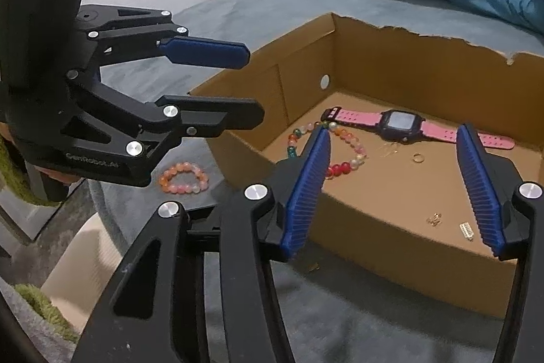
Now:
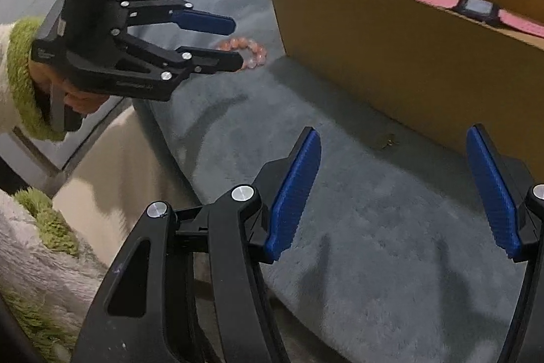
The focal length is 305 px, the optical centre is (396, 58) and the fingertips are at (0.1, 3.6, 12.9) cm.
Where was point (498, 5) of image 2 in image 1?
[421, 116]
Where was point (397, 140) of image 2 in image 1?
[324, 264]
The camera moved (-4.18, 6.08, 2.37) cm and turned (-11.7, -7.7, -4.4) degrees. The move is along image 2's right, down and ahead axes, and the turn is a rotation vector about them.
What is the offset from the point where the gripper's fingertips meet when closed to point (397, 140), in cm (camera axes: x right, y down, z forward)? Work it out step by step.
Match in image 1: (324, 264)
Lens distortion: too large to triangulate
Depth by eye ≈ 21.2 cm
Right of the camera = (x - centre x) × depth / focal length = (397 - 396) × 21.2 / 305 = 0.1 cm
Down from the camera = (y - centre y) × depth / focal length = (140 - 58) × 21.2 / 305 = 5.7 cm
Offset = (right, down, depth) - fingertips = (0.1, 5.7, 21.2) - (0.1, 3.6, 12.9) = (0.0, 2.1, 8.3) cm
Between the fingers? no
